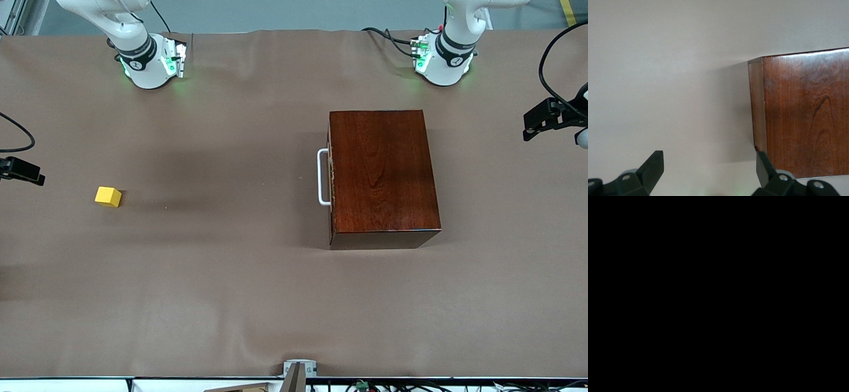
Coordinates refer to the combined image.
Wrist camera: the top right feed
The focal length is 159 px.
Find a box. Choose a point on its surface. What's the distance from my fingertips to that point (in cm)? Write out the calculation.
Where the fingertips would meet: at (709, 159), depth ≈ 16.4 cm
Box: at (803, 114), depth ≈ 40.4 cm
Forward = object depth − fingertip depth = 40.4 − 16.4 = 24.0 cm
Right of the fingertips ≈ 22.7 cm
Down from the fingertips ≈ -2.3 cm
Distance = √(forward² + right² + down²) = √(24.0² + 22.7² + (-2.3)²) = 33.1 cm
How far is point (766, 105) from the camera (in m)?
0.400
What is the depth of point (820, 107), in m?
0.400
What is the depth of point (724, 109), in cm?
62.2
